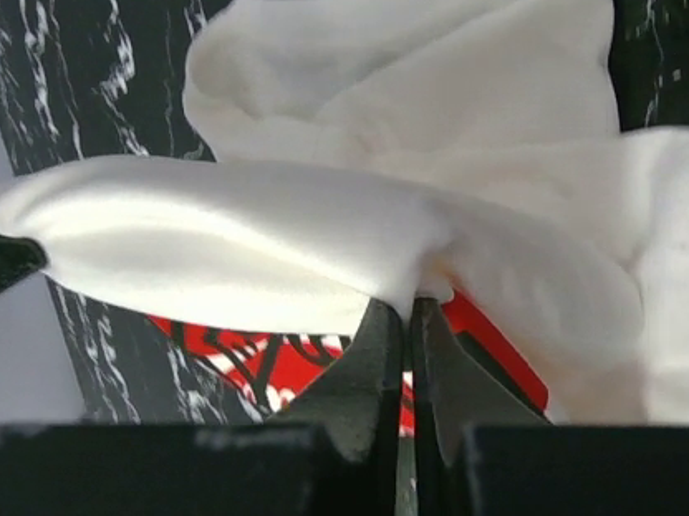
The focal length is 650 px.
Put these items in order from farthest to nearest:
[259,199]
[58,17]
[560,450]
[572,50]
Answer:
[58,17], [572,50], [259,199], [560,450]

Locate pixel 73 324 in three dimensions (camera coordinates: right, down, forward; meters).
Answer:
(-0.276, 0.068, 0.703)

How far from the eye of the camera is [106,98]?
474 millimetres

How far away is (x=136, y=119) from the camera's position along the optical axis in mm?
458

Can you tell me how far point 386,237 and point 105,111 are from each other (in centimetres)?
38.9

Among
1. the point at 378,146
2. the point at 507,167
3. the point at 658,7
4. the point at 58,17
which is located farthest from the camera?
the point at 58,17

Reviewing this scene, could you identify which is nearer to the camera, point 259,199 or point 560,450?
point 560,450

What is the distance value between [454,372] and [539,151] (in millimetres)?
182

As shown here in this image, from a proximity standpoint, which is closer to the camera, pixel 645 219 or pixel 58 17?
pixel 645 219

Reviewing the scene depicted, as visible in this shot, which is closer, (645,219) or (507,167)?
(645,219)

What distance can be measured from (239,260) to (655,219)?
0.505 feet

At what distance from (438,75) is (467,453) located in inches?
9.93

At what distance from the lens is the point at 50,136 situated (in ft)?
1.846

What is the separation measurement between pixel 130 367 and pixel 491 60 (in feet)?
1.668

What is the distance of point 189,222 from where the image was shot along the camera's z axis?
203mm

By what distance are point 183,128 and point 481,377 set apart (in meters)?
0.368

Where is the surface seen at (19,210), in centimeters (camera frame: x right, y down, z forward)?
(-12.9, -1.9, 27.2)

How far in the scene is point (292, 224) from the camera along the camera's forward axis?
17.3 centimetres

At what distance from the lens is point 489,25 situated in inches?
9.62

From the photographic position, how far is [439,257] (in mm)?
157

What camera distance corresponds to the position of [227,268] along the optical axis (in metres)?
0.201

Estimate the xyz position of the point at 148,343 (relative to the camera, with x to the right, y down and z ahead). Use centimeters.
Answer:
(-17.0, 7.4, 59.4)

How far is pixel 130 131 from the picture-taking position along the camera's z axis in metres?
0.471
